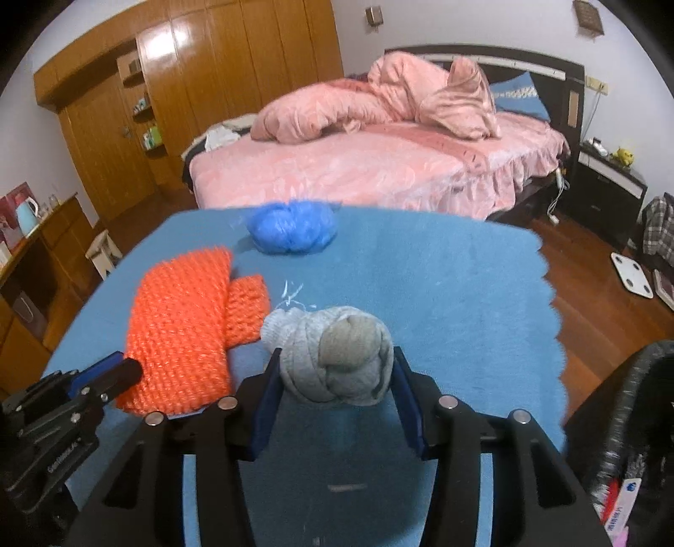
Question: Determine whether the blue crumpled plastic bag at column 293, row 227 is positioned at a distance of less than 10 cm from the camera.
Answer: no

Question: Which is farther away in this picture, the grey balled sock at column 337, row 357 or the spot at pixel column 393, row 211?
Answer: The spot at pixel column 393, row 211 is further.

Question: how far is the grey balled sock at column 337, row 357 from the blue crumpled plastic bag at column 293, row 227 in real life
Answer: Around 16.8 cm.

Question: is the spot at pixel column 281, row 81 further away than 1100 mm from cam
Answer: yes

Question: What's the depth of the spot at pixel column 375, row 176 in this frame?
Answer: 51.1 cm from the camera.

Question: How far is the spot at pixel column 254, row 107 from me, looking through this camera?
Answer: The depth is 230.3 cm.

